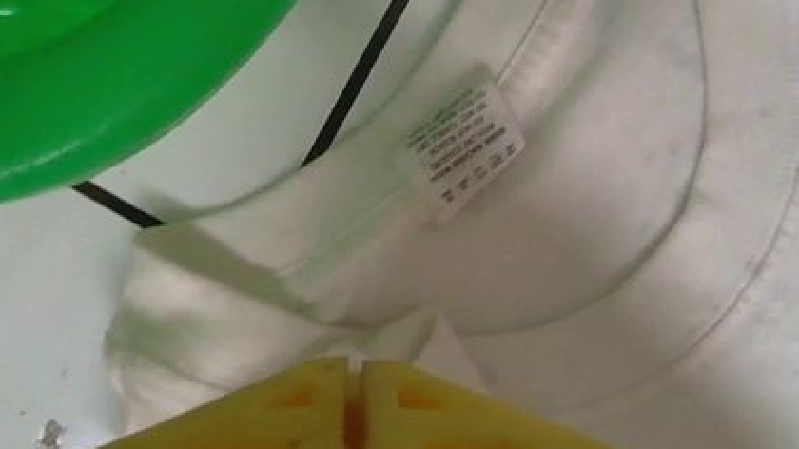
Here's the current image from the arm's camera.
If the photo were rotated 360 degrees, which side would the white cloth at (727, 233) end up on, left or right?

right

If I push the white cloth at (727, 233) from its left side, will it move away from the centre or toward the centre of the photo?

away from the centre

